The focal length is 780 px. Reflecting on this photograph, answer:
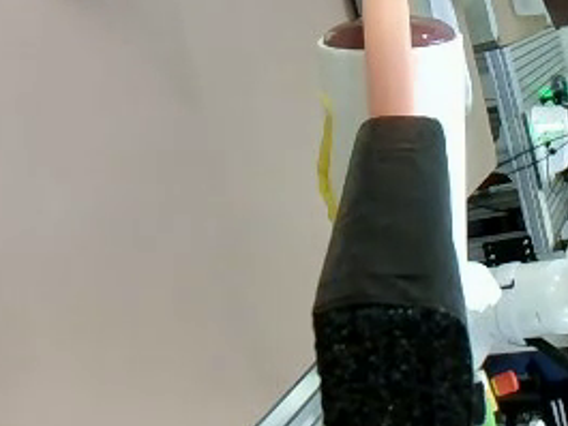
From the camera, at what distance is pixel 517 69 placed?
2.164 meters

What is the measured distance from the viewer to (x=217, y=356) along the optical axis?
0.543m

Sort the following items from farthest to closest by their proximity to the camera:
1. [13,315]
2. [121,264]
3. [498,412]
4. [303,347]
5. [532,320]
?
[498,412] → [532,320] → [303,347] → [121,264] → [13,315]

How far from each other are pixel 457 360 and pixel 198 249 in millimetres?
460

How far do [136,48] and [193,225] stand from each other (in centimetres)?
12.9

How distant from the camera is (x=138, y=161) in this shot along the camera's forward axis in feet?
1.646

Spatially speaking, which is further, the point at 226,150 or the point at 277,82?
the point at 277,82

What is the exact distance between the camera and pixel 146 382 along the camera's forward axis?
1.567ft

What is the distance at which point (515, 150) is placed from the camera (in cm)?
208.9

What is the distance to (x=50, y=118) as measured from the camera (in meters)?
0.439

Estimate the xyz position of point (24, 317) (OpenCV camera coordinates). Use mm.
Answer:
(-141, 57, 403)

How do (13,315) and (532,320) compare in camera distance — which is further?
(532,320)

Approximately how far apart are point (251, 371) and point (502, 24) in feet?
5.819

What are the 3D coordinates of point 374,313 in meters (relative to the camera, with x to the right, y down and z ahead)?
(0.010, 0.012, 0.089)

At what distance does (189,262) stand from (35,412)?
168mm

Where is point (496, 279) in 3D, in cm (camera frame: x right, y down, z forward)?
(30.5, 9.7, 109.1)

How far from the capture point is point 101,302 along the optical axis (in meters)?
0.455

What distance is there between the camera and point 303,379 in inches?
25.12

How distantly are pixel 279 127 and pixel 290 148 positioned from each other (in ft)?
0.072

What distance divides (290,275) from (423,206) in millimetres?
534

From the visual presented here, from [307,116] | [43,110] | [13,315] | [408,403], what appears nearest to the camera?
[408,403]

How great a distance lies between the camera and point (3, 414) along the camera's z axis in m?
0.380

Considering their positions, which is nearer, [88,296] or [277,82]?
[88,296]
